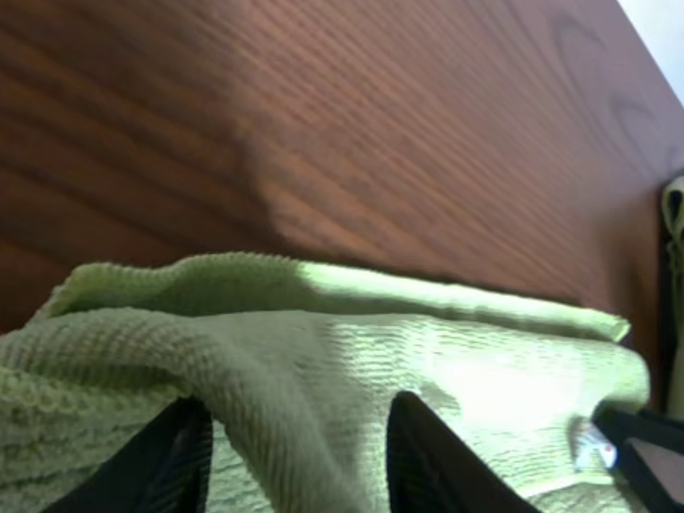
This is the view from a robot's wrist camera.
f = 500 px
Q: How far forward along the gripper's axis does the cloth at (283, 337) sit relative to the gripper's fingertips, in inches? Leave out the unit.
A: 1.3
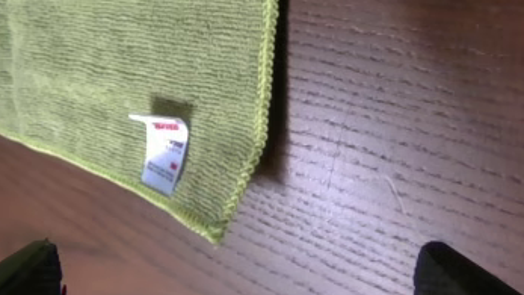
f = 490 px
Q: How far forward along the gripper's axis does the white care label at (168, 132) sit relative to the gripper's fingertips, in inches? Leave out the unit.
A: 4.0
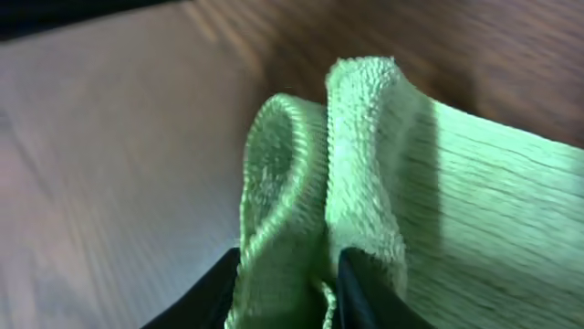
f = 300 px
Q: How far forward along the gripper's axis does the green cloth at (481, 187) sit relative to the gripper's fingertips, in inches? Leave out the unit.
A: 1.7
